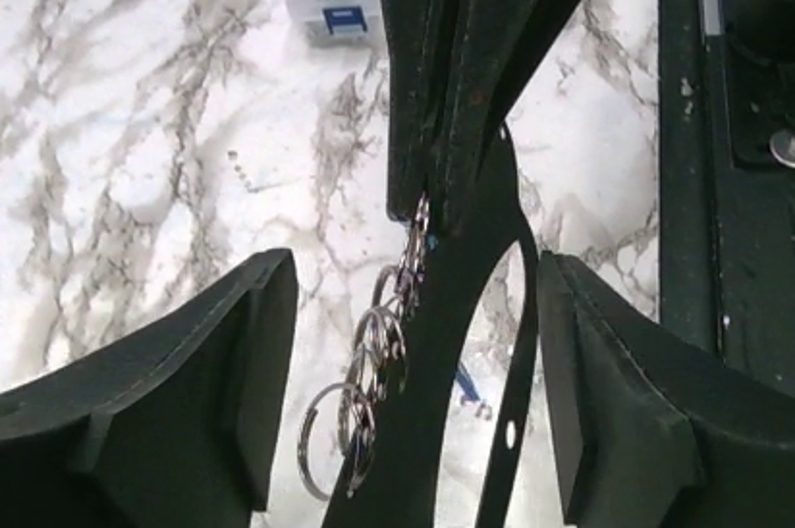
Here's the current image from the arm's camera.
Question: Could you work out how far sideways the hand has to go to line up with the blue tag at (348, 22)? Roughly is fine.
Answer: left: 6 centimeters

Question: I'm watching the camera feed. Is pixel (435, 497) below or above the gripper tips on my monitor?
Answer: below

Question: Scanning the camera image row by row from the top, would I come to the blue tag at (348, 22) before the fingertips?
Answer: yes

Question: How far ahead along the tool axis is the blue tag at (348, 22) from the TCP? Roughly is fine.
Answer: 33 centimeters

